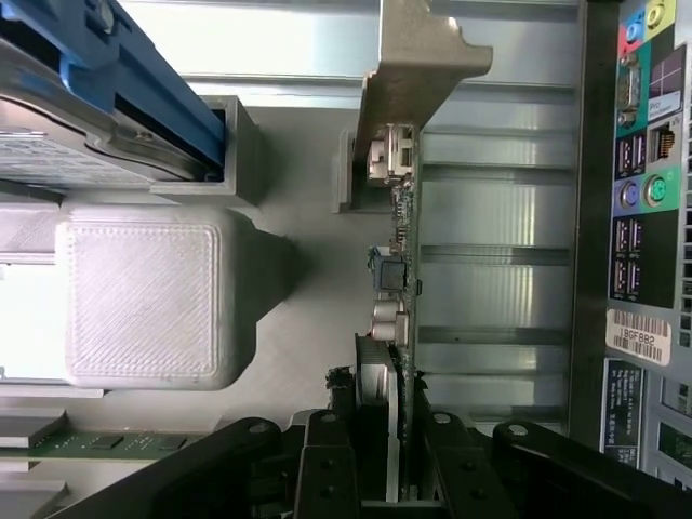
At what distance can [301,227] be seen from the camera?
202 millimetres

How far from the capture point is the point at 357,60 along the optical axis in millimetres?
205

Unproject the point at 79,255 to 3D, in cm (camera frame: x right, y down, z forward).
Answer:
(-3.9, -0.1, 6.2)

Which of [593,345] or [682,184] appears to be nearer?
[682,184]

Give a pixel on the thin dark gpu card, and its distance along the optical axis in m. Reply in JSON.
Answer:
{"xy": [396, 288], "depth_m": 0.128}

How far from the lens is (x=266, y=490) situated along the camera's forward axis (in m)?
0.097

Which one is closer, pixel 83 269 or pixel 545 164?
pixel 83 269

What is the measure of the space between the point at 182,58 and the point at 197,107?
0.095 m

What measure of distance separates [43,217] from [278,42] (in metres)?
0.139

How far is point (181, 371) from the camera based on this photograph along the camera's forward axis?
0.206ft

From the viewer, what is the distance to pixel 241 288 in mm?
67

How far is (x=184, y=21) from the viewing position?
0.205 m

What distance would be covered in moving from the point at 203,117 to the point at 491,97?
0.138m

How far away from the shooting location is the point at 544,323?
20.8 cm

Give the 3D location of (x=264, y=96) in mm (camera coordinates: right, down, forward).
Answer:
(-39, -82, 206)

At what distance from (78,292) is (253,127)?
13.6 centimetres

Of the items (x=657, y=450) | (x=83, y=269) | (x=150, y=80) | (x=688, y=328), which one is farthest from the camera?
(x=657, y=450)

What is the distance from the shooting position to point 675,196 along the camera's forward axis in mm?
156
